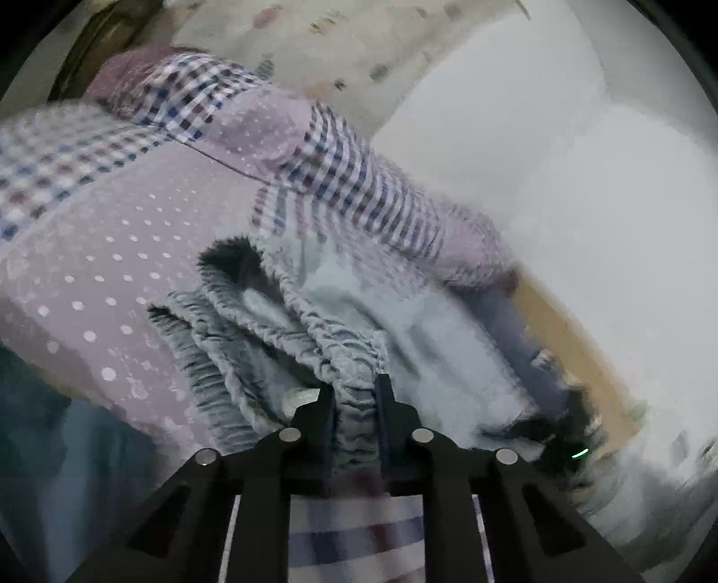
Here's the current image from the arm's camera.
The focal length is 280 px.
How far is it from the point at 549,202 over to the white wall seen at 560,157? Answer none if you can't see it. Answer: about 39.8 cm
